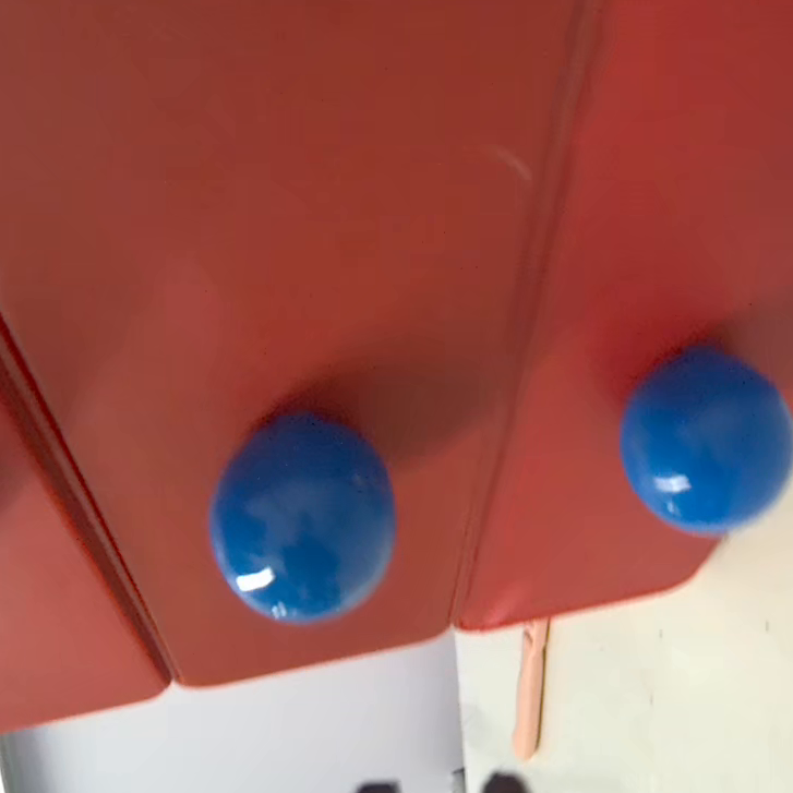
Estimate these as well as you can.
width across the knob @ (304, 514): 2.9 cm.
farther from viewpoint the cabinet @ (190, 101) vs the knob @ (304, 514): The knob.
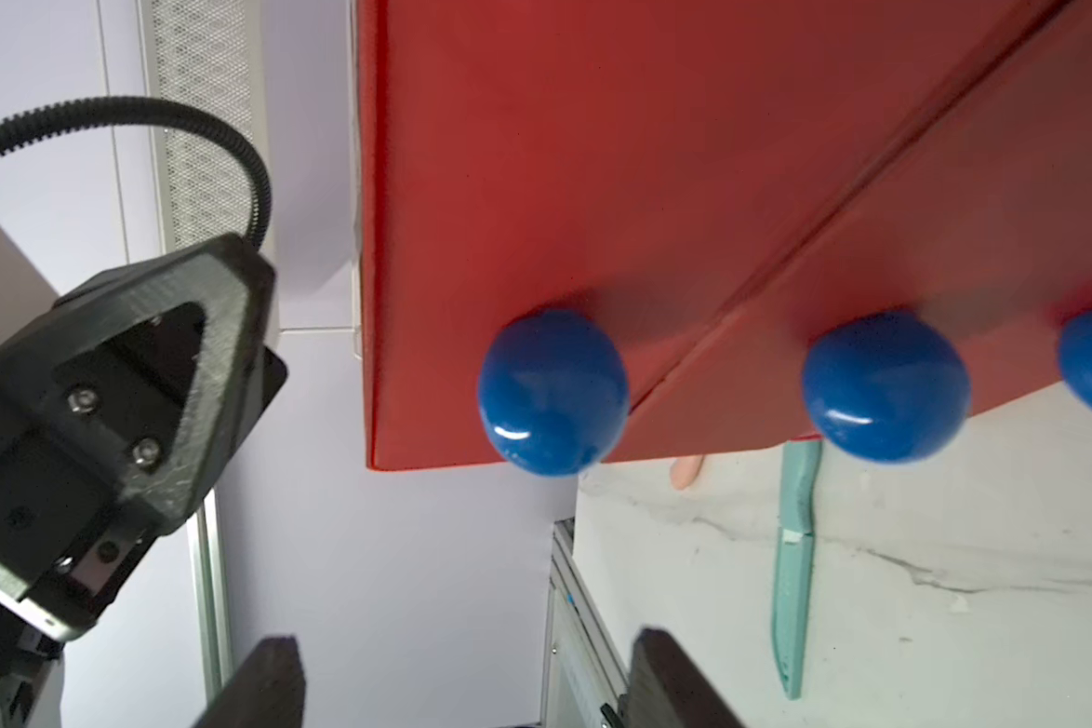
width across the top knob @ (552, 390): 2.9 cm.
